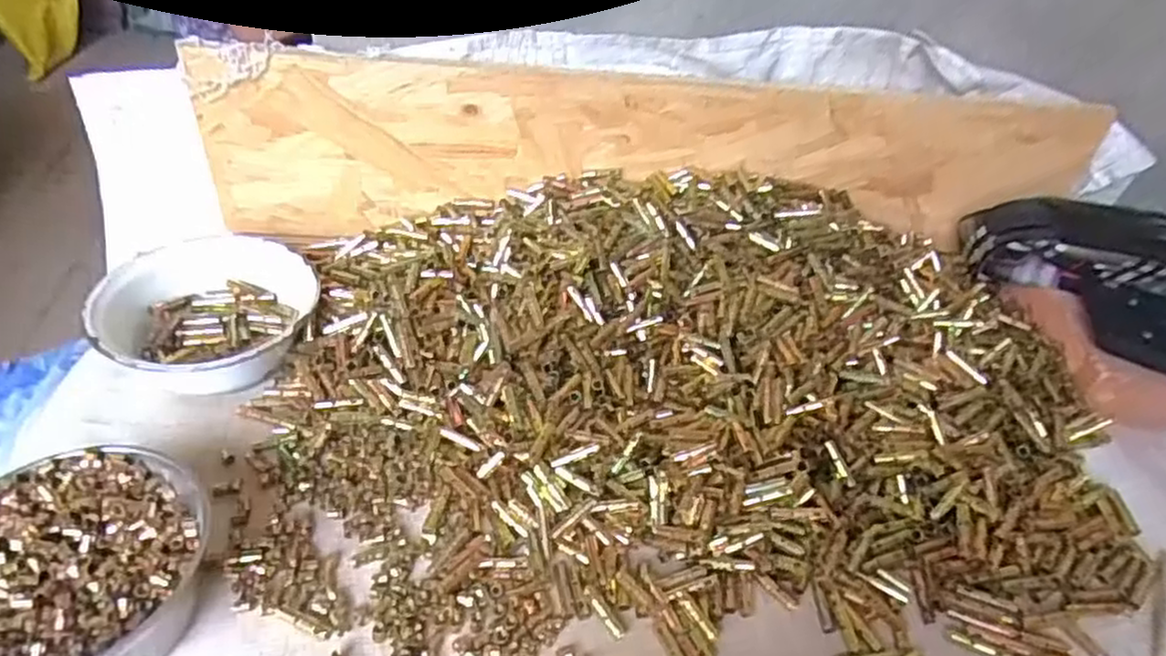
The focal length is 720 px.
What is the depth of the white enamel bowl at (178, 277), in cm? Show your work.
Endpoints: (82, 310), (313, 310)
Physical size ~ 20.3 cm
Apparent size = 313 - 82 = 231 px
Distance from the camera = focal length * physical size / apparent size = 720 * 20.3 / 231 = 63.3 cm
